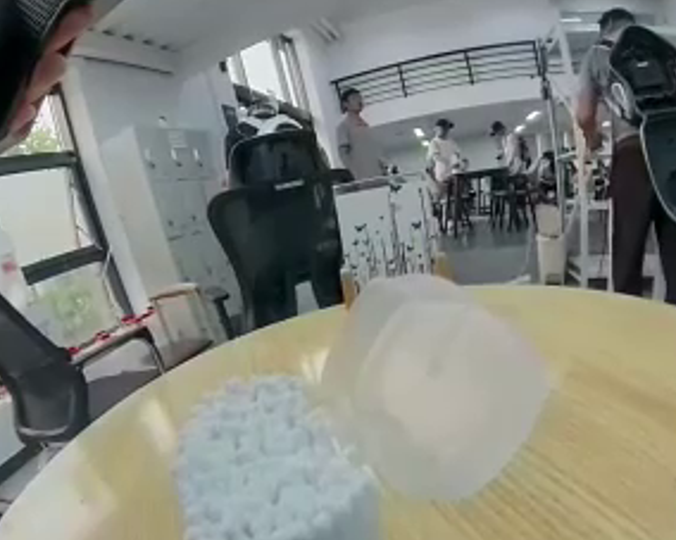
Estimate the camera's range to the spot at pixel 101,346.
96.5 centimeters from the camera.

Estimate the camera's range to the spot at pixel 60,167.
264.5 centimeters from the camera.

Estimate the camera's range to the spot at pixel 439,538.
11.5 centimeters from the camera.

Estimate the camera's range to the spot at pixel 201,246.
300.0 centimeters from the camera.

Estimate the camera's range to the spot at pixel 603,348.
24.3 centimeters from the camera.

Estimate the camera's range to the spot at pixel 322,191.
127.4 centimeters from the camera.

